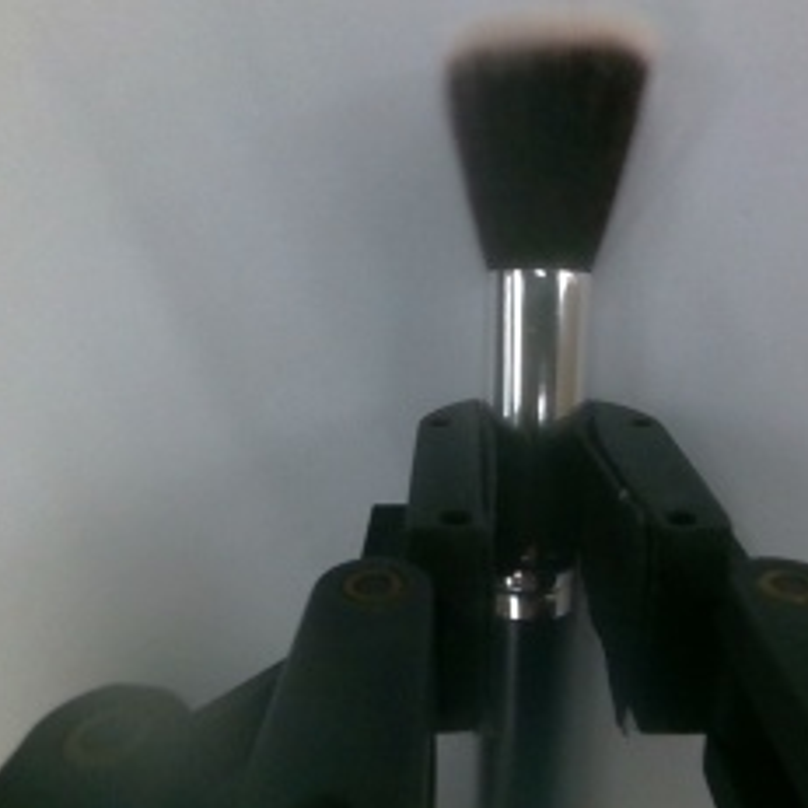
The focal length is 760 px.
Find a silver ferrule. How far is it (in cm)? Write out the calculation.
Pixel: (536, 292)
Endpoints: (542, 271), (542, 428)
Size in pixels = 428 − 271 = 157 px
Physical size ≈ 1.8 cm
Depth = focal length × physical size ÷ size in pixels = 760 × 1.8 ÷ 157 = 8.7 cm
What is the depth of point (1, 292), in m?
0.122
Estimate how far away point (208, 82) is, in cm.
11.2
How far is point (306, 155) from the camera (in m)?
0.111
